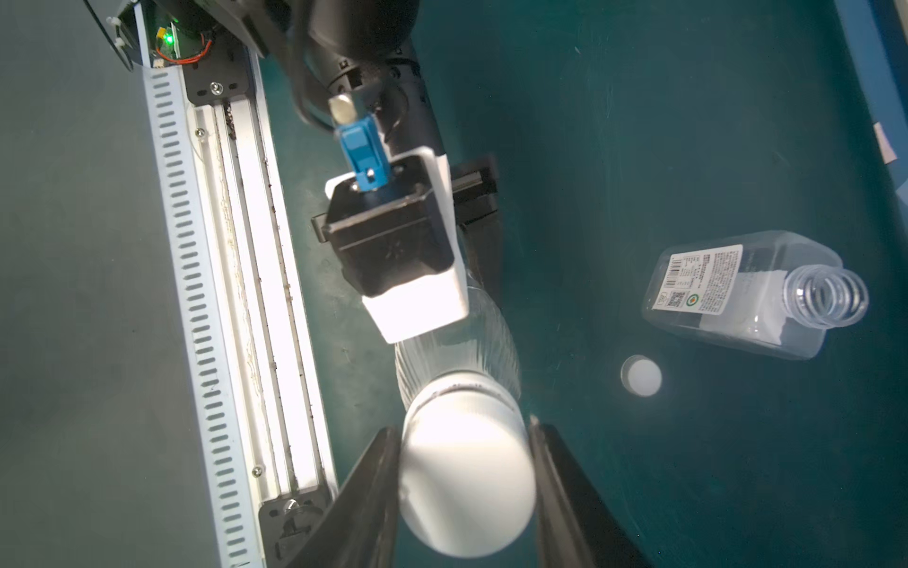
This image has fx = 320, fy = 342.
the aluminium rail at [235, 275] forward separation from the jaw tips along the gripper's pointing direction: 9.8 in.
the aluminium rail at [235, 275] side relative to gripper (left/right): Left.
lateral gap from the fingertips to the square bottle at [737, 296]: Right by 8.6 in.
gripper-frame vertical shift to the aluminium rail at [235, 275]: Down by 3.1 in.
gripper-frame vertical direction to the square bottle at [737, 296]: Down.
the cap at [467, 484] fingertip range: 0.4 in.
